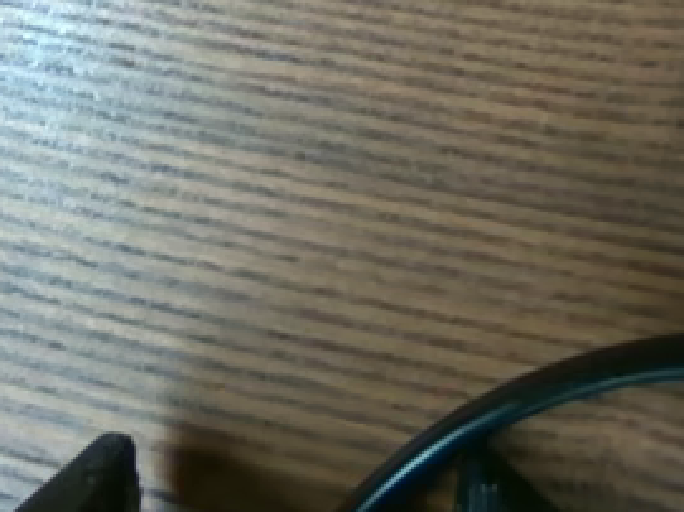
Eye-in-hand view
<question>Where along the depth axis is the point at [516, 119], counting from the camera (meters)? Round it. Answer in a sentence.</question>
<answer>The depth of the point at [516, 119] is 0.10 m.</answer>
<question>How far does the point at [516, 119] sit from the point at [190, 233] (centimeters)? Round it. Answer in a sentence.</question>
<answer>The real-world distance between the point at [190, 233] and the point at [516, 119] is approximately 4 cm.</answer>
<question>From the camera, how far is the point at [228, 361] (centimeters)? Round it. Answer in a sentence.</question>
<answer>The range from the camera to the point at [228, 361] is 10 cm.</answer>
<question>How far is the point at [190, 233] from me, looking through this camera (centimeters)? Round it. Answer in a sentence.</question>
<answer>The distance between the lens and the point at [190, 233] is 10 cm.</answer>
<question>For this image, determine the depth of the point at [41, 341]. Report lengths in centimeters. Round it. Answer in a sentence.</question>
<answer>The camera sees the point at [41, 341] at a depth of 11 cm.</answer>
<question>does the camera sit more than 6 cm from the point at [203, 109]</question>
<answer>Yes</answer>
